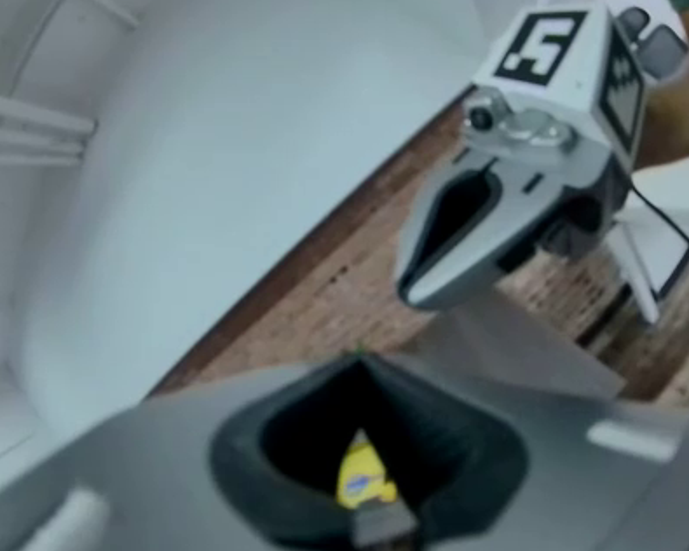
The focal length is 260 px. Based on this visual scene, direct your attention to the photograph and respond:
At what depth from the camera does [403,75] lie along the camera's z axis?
80.6 cm

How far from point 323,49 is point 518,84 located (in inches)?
43.44

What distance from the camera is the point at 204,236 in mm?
1084

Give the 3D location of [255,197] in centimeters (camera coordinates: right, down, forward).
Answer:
(-36.7, -30.8, 100.7)

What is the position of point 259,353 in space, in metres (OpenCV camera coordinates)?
(-0.444, 0.413, 1.355)

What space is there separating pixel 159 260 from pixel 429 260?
1.398m

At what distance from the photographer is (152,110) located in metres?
0.981

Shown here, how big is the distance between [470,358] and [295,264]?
809 millimetres

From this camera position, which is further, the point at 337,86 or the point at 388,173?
the point at 388,173

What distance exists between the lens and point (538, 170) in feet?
0.347

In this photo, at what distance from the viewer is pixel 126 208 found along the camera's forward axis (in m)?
1.125

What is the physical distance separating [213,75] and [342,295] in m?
1.178

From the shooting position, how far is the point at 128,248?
117.8cm

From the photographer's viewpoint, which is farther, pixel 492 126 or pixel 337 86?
pixel 337 86

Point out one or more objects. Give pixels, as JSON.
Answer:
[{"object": "yellow box", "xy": [360, 475]}]

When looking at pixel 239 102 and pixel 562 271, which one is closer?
pixel 239 102

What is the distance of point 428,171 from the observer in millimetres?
1013

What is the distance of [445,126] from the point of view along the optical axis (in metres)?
0.950
